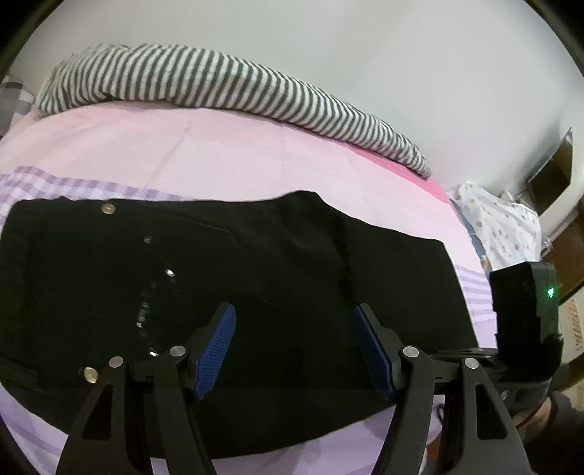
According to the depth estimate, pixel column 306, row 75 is 43 cm from the camera.
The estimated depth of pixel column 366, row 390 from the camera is 16 cm.
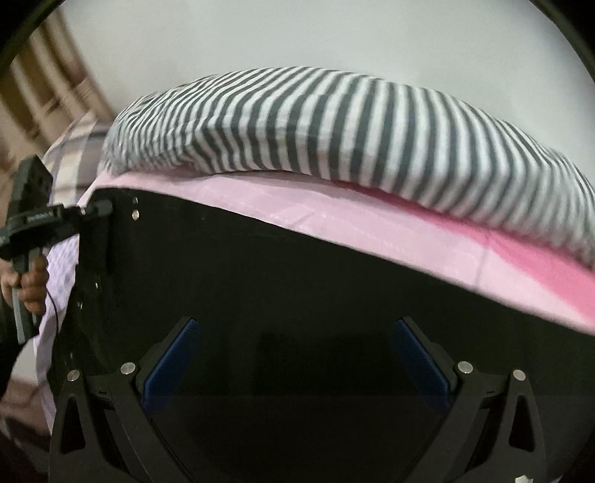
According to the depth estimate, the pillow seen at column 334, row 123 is 15 cm from the camera.
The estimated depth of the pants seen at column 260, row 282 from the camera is 18 cm.
